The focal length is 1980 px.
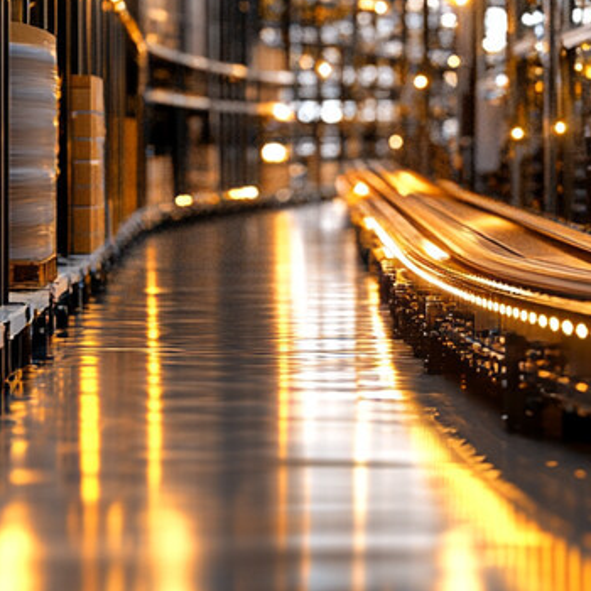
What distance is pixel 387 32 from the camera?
2422 inches

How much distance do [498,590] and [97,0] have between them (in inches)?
715

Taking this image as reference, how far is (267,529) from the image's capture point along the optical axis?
21.0ft

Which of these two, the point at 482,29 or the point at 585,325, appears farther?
the point at 482,29

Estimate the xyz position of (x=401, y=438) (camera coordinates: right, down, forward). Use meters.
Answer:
(0.47, 0.63, 8.76)

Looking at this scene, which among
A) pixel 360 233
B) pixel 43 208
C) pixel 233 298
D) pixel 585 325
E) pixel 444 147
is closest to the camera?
pixel 585 325

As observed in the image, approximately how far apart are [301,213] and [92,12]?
30.7m

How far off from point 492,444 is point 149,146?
28207 mm

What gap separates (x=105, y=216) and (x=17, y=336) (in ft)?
29.8

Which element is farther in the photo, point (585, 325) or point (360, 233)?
point (360, 233)

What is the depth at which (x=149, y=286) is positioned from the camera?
20.6 meters

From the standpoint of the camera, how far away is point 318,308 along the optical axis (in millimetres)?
17512

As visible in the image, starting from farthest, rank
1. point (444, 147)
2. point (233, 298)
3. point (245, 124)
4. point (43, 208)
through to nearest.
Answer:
point (245, 124)
point (444, 147)
point (233, 298)
point (43, 208)

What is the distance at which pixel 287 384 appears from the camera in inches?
431

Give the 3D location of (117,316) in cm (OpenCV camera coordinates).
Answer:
(-147, 17, 1627)

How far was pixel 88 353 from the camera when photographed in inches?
509

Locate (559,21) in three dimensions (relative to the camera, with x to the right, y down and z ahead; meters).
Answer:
(3.36, -3.49, 24.99)

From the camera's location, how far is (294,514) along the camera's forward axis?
6.70 meters

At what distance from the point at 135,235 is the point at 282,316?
14.5 m

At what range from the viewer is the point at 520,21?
97.3 feet

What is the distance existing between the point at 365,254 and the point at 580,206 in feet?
12.0

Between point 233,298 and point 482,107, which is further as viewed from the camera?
point 482,107

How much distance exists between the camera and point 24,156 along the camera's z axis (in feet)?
43.9
